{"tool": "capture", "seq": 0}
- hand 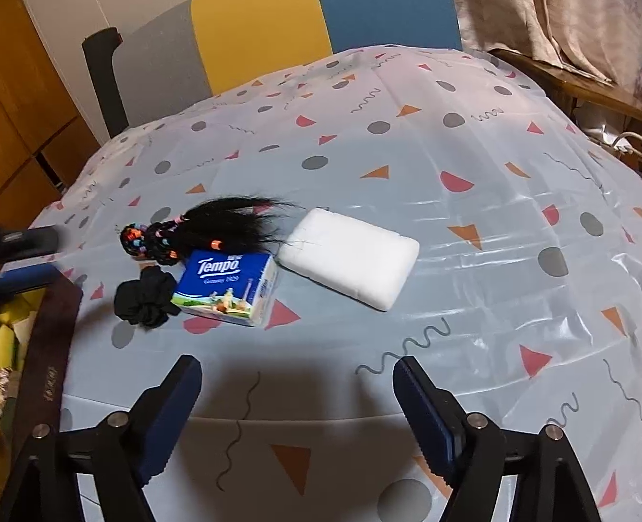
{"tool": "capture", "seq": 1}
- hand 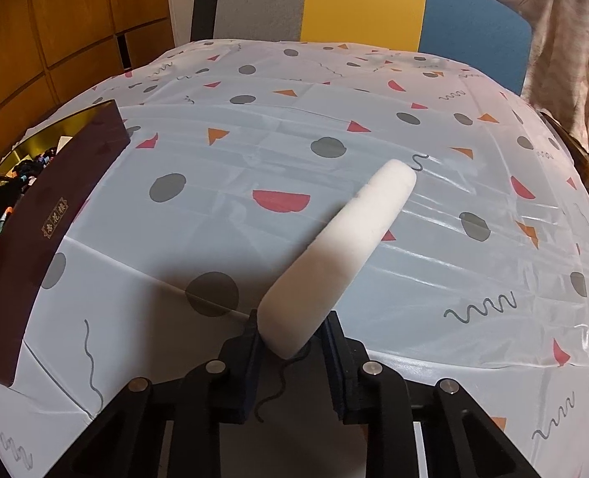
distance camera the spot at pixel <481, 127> 26.5 cm
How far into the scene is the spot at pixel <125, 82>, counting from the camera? 41.5 cm
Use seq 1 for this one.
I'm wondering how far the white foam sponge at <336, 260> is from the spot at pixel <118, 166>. 23.0 cm
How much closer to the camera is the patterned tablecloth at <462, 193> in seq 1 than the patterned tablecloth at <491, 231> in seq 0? 3.1 cm
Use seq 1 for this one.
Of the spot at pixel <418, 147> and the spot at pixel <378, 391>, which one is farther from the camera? the spot at pixel <418, 147>
